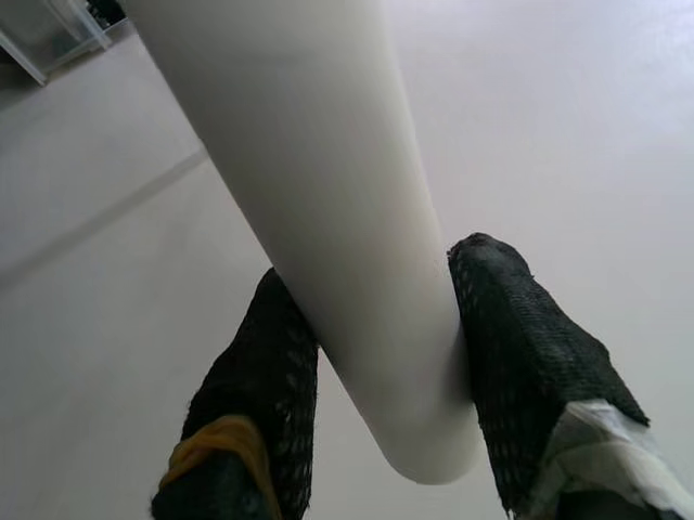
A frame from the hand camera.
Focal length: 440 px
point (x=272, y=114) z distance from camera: 5.5 centimeters
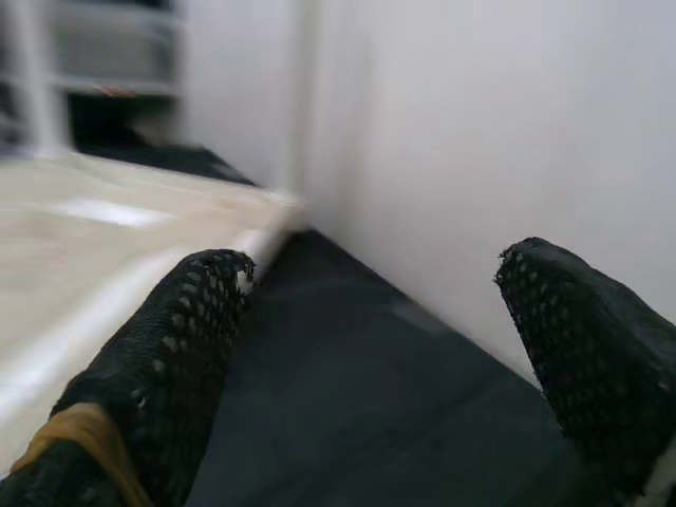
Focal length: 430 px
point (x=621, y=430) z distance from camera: 6.4 centimeters
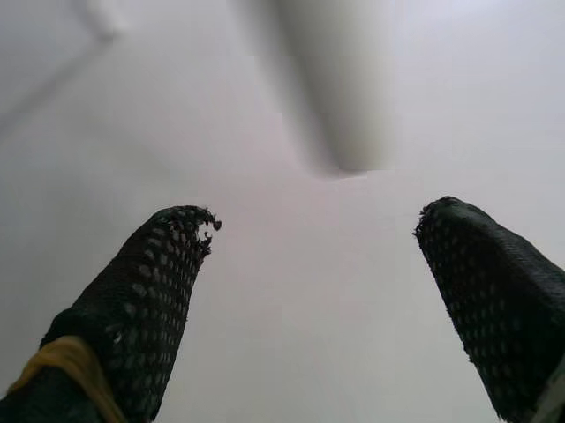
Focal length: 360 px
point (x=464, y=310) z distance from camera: 7.5 centimeters
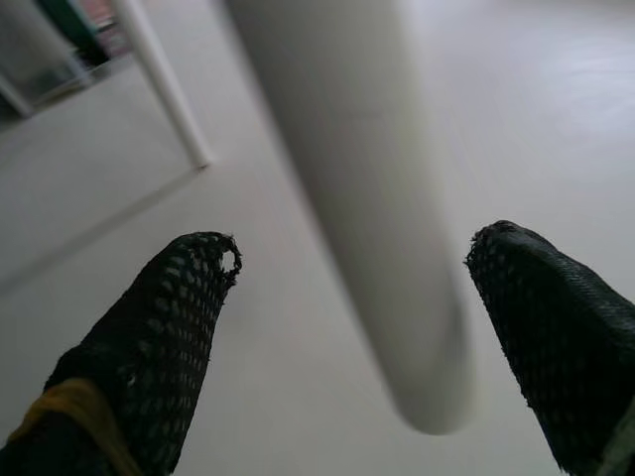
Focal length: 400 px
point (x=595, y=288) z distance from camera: 6.6 centimeters
